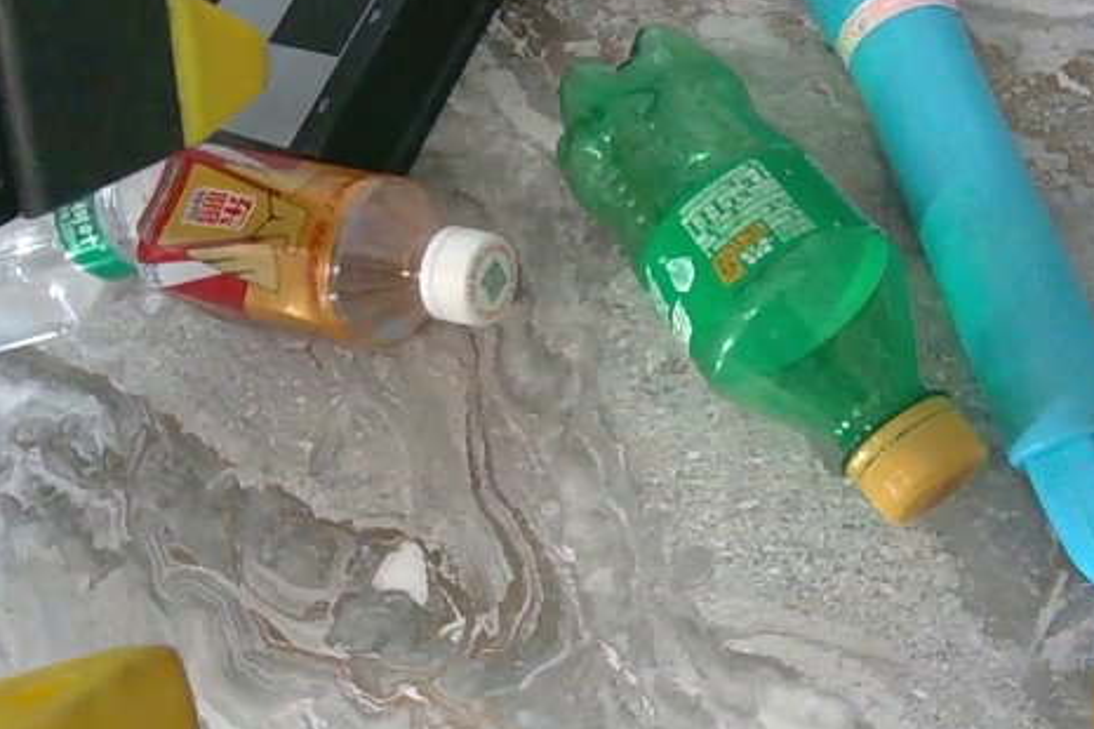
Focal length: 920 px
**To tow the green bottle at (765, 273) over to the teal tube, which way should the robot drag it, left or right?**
right

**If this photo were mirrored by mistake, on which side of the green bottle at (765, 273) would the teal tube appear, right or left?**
left

